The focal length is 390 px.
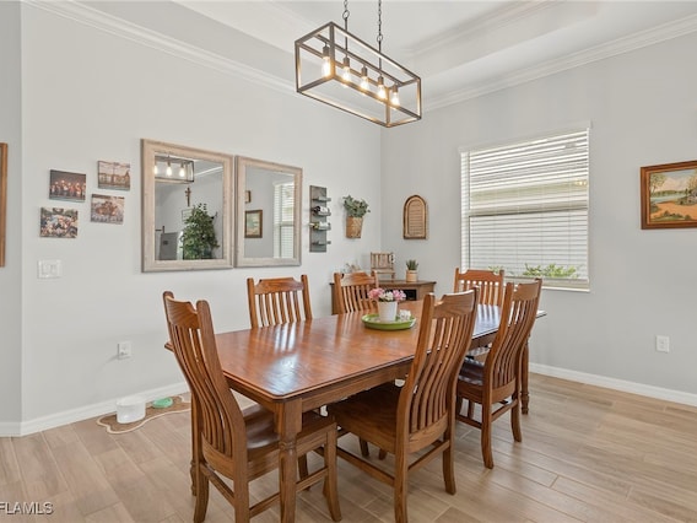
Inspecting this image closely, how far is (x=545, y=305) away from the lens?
12.0 feet

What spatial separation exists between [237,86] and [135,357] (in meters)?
2.51

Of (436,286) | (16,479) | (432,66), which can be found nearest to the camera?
(16,479)

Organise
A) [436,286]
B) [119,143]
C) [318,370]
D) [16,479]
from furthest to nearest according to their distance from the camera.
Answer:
[436,286], [119,143], [16,479], [318,370]

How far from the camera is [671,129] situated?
2948 millimetres

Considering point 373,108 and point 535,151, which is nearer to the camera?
point 535,151

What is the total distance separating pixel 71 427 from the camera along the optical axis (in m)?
2.71

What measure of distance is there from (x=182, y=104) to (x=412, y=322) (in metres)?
2.62

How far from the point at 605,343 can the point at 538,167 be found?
5.70 feet

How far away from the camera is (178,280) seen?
330 centimetres

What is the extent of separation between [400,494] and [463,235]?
3123 millimetres

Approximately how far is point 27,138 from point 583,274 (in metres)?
4.44

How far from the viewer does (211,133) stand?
11.3ft

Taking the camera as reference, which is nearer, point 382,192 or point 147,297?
point 147,297

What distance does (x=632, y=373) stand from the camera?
3180 millimetres

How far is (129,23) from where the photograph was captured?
2.93 metres

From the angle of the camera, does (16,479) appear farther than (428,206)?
No

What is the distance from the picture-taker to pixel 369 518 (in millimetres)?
1766

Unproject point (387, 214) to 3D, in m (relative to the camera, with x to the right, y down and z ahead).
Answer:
(0.50, -0.61, 4.99)

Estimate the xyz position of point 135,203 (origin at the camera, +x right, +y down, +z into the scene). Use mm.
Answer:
(-1647, -452, 3061)

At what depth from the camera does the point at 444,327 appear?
163 centimetres

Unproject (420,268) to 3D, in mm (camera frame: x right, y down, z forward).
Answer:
(868, 81, 4638)

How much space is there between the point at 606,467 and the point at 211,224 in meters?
3.34
